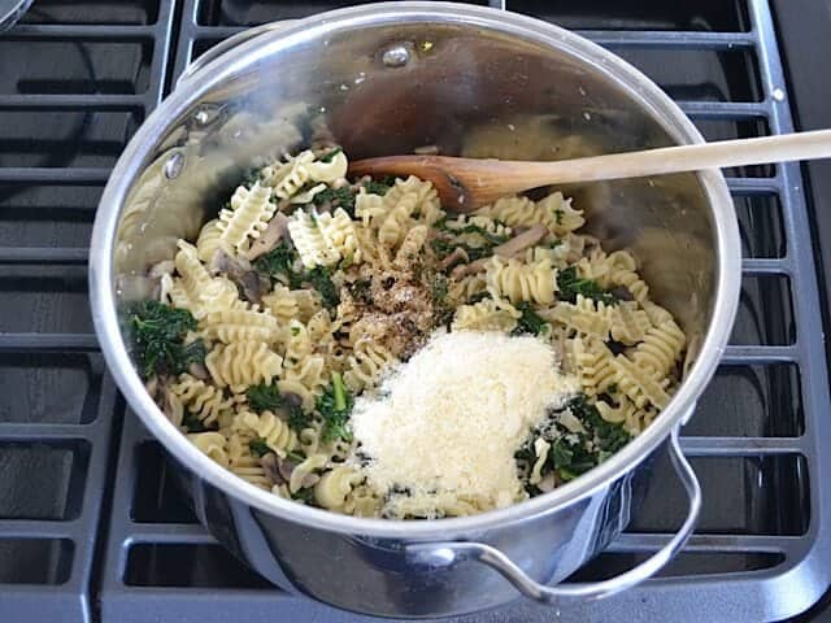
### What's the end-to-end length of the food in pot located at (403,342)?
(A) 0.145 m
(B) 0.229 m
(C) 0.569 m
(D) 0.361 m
(B) 0.229 m

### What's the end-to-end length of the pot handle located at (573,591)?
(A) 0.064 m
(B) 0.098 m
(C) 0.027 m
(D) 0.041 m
(B) 0.098 m

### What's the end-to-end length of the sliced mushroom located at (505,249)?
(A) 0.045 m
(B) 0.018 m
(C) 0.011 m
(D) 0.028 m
(A) 0.045 m

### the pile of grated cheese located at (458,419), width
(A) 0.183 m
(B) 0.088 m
(B) 0.088 m

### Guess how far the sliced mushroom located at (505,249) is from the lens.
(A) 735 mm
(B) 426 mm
(A) 735 mm

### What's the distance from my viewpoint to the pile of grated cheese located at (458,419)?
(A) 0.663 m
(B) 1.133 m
(A) 0.663 m

